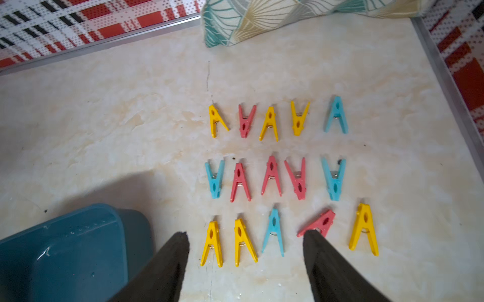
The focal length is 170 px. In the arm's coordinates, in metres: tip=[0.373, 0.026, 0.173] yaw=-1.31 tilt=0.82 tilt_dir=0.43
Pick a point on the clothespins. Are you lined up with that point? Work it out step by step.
Clothespins: at (271, 171)
Spot straight below the gripper: (263, 226)
Offset right in the image ≈ 0.015 m
Offset up in the image ≈ 0.072 m
Image right, in the arm's axes = (cos(yaw), sin(yaw)) = (cos(-1.31), sin(-1.31)) = (0.258, -0.966)
Image up, in the arm's axes = (-sin(yaw), cos(yaw)) = (0.966, 0.258)
Move = offset right * image right + offset up * image up = 0.015 * (0.258, -0.966) + 0.072 * (0.966, 0.258) = (0.073, 0.004) m
Target = tip + move = (0.373, 0.026) + (0.073, 0.004) = (0.446, 0.030) m
Distance to move = sqrt(0.073^2 + 0.004^2) = 0.073 m
Lined up (within 0.02 m)? 0.073 >= 0.02, so no
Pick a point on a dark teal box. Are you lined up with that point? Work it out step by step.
Dark teal box: at (65, 251)
Spot straight below the gripper: (263, 226)
Offset right in the image ≈ -0.339 m
Offset up in the image ≈ -0.044 m
Image right, in the arm's axes = (cos(yaw), sin(yaw)) = (cos(-1.31), sin(-1.31)) = (0.258, -0.966)
Image up, in the arm's axes = (-sin(yaw), cos(yaw)) = (0.966, 0.258)
Move = offset right * image right + offset up * image up = -0.339 * (0.258, -0.966) + (-0.044) * (0.966, 0.258) = (-0.130, 0.316) m
Target = tip + move = (0.373, 0.026) + (-0.130, 0.316) = (0.243, 0.342) m
Distance to move = sqrt((-0.130)^2 + 0.316^2) = 0.342 m
Lined up (within 0.02 m)? 0.342 >= 0.02, so no
